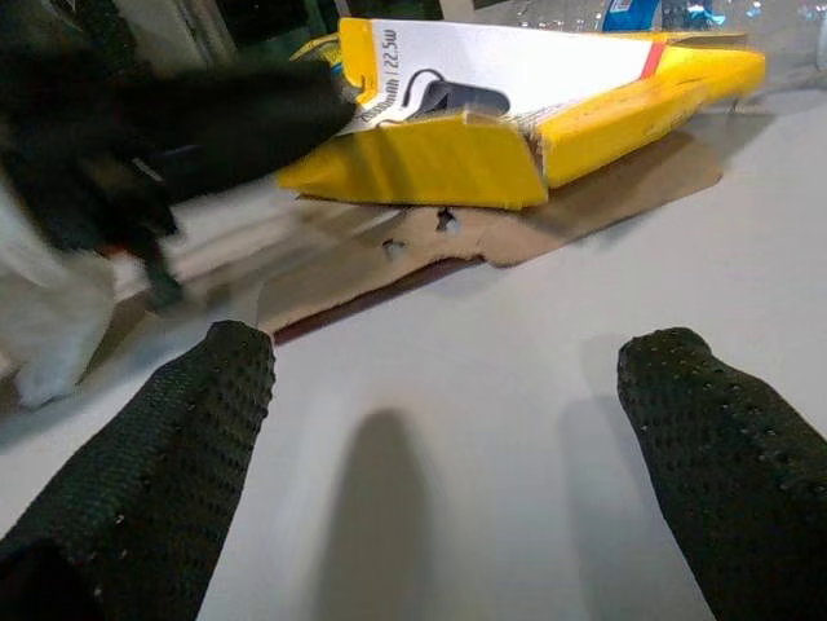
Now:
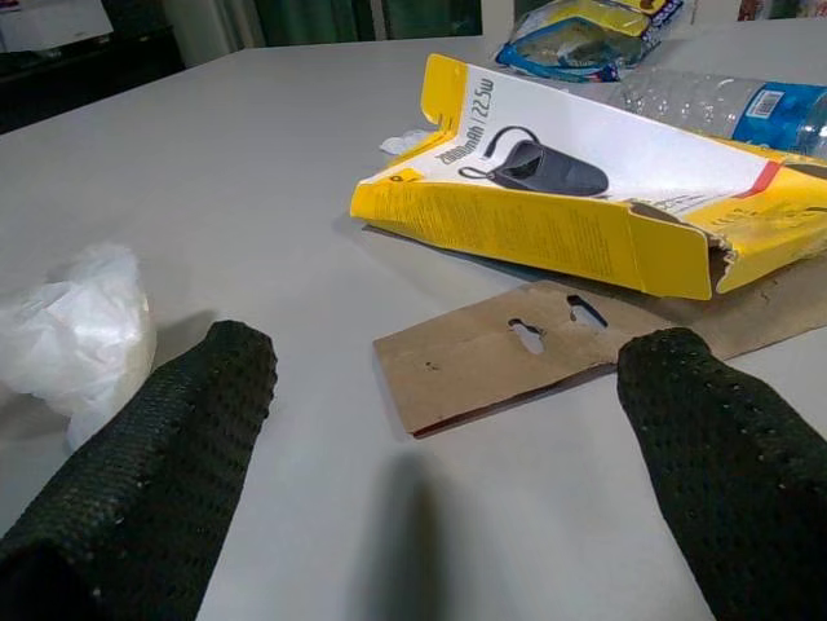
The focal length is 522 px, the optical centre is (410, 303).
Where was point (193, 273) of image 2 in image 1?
hidden
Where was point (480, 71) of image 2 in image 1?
[382, 23]
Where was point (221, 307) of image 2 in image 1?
hidden
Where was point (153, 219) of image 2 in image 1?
hidden
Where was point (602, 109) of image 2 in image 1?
[491, 31]
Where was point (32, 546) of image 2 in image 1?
on the gripper
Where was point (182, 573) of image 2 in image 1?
on the gripper
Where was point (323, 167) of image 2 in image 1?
hidden
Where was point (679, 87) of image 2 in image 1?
out of view
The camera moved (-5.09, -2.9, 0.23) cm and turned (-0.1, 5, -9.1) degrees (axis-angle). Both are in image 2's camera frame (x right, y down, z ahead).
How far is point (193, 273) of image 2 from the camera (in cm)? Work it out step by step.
Same point in image 1: hidden, so can't triangulate
Depth by eye ≈ 25.4 cm
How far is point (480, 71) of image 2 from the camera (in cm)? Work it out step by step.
Same point in image 1: (382, 23)
Lens distortion: small
Without the rotation = (382, 23) rotated by (0.1, -5, 9.1) degrees = (381, 16)
Disparity in x = 381 − 480 = -99 px
Pixels from centre = 381 − 410 = -29 px
Depth = (focal length × move right − pixels from centre × move ahead) ÷ disparity = (522 × (-5.09) − (-29) × 0.23) ÷ (-99) = (-2656.98 − (-6.67)) ÷ (-99) = -2650.31 ÷ (-99) = 26.8 cm
